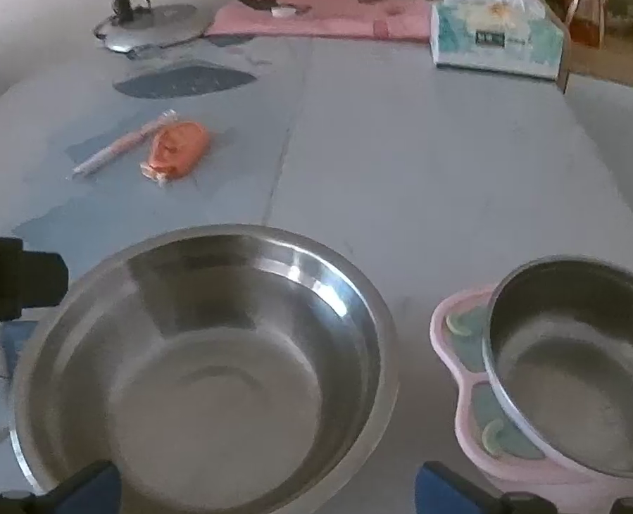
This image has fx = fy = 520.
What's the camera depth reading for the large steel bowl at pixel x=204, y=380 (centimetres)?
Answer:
29cm
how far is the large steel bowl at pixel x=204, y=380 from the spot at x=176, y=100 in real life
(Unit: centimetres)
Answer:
40cm
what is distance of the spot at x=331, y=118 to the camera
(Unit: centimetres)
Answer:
53cm
